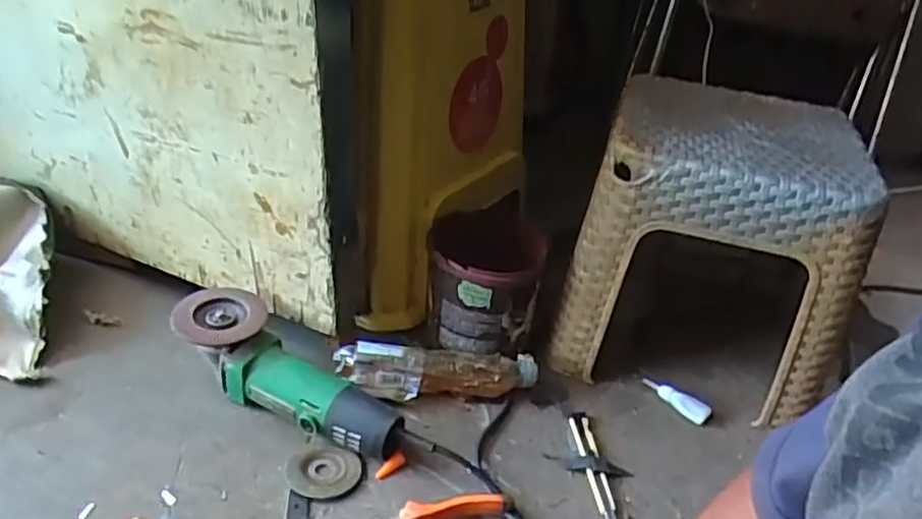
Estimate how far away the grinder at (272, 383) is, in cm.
72.5
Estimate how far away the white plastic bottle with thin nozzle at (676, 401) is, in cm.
80.7
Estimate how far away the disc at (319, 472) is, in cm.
67.4
